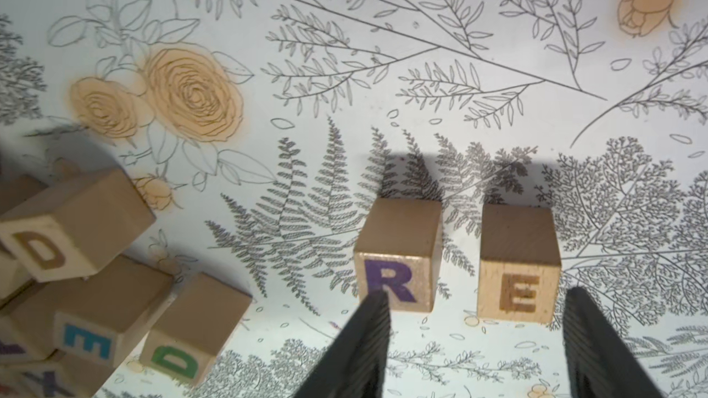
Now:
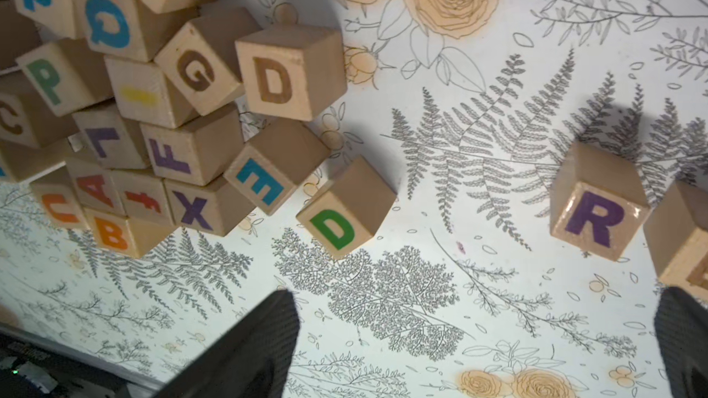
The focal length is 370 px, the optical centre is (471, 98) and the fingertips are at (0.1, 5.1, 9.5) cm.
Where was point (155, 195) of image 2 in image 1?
[7, 381]
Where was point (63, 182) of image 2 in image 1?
out of view
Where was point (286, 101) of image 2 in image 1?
[63, 263]
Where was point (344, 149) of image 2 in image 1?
[183, 271]
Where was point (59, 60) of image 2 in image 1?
out of view
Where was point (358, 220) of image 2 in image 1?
[194, 346]
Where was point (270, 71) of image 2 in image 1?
[33, 242]
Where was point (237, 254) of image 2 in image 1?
[145, 396]
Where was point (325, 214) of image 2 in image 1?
[161, 351]
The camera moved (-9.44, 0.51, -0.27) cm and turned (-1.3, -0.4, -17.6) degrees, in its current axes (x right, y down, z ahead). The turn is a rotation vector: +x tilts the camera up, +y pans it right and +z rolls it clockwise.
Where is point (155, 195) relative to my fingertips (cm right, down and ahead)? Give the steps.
In image 1: (7, 381)
Lens distortion: small
Without the rotation = (7, 381) rotated by (1.3, 0.4, 17.6) degrees = (-42, 217)
Disparity in x = -42 − 155 = -197 px
Pixels from centre = -42 − 471 = -513 px
Depth = (focal length × move right − pixels from centre × move ahead) ÷ disparity = (370 × (-9.44) − (-513) × (-0.27)) ÷ (-197) = (-3492.8 − 138.51) ÷ (-197) = -3631.31 ÷ (-197) = 18.4 cm
Right of the camera ≈ -15.8 cm
Down from the camera ≈ 4.5 cm
Offset = (right, down, depth) − fingertips = (-15.8, 4.5, 18.4) − (0.1, 5.1, 9.5) = (-15.9, -0.6, 8.9) cm
Between the fingers? no
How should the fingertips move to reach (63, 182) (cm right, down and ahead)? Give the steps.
In image 1: out of view, so can't triangulate
Depth ≈ 20.2 cm
Right of the camera ≈ -22.4 cm
Down from the camera ≈ 4.3 cm
Offset = (right, down, depth) − fingertips = (-22.4, 4.3, 20.2) − (0.1, 5.1, 9.5) = (-22.5, -0.8, 10.7) cm
Between the fingers? no
